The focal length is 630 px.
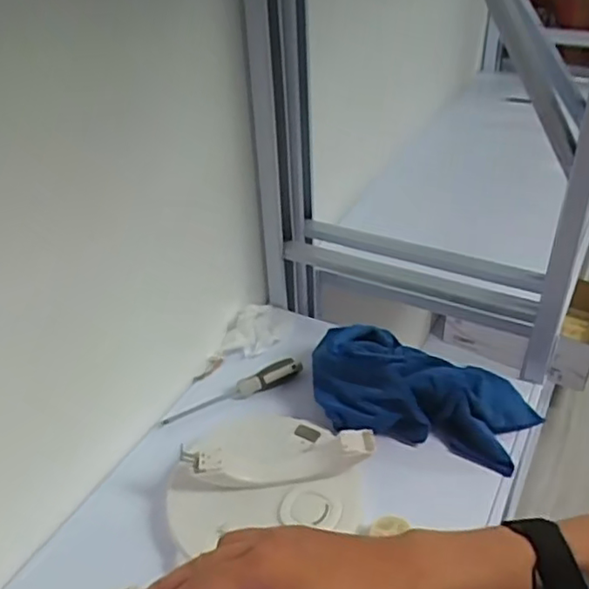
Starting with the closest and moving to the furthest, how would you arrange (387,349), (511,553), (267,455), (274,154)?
(511,553), (267,455), (387,349), (274,154)

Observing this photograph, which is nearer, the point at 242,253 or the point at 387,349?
the point at 387,349

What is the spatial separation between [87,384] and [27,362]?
93 mm

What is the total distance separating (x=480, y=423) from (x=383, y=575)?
0.414 metres

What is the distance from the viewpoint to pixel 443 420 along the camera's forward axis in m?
0.731

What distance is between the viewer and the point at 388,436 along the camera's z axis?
29.04 inches

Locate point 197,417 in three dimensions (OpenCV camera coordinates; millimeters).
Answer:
(-120, 153, 782)

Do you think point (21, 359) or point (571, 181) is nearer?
point (571, 181)

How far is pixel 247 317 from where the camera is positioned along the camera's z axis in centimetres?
90.8

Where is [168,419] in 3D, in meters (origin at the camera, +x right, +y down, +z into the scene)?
(-0.159, 0.158, 0.795)

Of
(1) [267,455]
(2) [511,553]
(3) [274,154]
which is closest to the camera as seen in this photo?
(2) [511,553]

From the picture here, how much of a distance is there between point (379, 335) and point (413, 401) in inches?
4.91

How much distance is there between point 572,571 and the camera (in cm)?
37.3

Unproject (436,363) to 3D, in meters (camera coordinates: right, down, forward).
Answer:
(0.168, 0.082, 0.746)

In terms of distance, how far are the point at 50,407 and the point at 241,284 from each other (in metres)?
0.326

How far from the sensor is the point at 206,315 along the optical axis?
2.997 feet

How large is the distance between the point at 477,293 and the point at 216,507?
0.449 m

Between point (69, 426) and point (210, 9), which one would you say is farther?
point (69, 426)

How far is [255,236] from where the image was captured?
0.920 meters

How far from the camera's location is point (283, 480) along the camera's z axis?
2.200 feet

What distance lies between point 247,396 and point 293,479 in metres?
0.166

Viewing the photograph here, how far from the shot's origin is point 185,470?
65.7 cm

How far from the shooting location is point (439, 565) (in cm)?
36.2
